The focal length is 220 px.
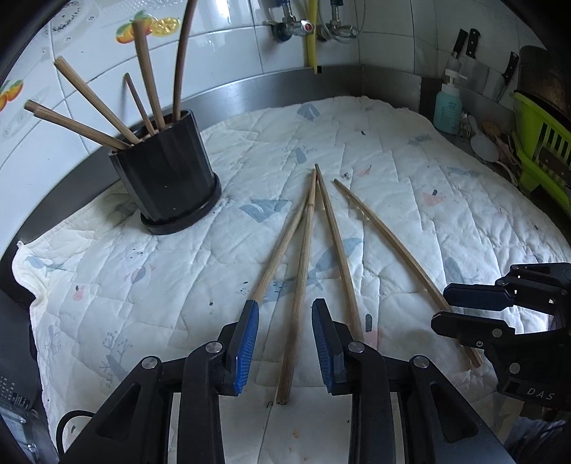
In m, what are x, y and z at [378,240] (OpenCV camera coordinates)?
(0.081, -0.007, 0.182)

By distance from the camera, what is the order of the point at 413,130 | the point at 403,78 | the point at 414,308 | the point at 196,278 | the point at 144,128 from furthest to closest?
1. the point at 403,78
2. the point at 413,130
3. the point at 144,128
4. the point at 196,278
5. the point at 414,308

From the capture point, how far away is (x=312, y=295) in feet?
0.52

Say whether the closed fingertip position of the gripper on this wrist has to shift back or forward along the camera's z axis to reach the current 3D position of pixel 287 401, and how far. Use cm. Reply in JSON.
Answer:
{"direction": "back", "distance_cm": 1.8}

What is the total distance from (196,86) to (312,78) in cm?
23.9

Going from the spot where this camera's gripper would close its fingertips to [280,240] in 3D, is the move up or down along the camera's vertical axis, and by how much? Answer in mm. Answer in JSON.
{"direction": "up", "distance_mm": 42}

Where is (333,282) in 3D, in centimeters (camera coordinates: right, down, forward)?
(3.6, 2.6, 16.2)

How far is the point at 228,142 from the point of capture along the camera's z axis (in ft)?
1.04

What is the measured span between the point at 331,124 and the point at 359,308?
0.34 m

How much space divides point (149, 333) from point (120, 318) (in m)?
0.05

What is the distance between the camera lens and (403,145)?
0.29 meters

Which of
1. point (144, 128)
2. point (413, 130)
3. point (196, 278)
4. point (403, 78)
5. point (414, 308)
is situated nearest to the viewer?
point (414, 308)

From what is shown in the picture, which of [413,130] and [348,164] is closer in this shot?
[348,164]

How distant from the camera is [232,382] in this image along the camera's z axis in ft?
0.22

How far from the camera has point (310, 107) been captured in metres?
0.36

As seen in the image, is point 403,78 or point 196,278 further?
point 403,78

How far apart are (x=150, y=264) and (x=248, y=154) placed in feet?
0.71

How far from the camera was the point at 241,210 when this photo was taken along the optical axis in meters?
0.23

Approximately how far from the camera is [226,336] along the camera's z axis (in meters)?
0.09

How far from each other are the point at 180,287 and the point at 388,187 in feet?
0.79

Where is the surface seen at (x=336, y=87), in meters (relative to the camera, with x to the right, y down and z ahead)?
(0.118, -0.375, 0.405)

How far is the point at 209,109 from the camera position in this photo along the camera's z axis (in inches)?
10.99

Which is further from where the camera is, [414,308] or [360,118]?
[360,118]

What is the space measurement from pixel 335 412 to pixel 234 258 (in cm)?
14.6

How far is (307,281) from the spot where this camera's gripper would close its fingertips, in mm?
40

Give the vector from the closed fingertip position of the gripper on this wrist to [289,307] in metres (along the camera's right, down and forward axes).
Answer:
(0.003, 0.008, 0.023)

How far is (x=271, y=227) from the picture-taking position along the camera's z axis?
209 mm
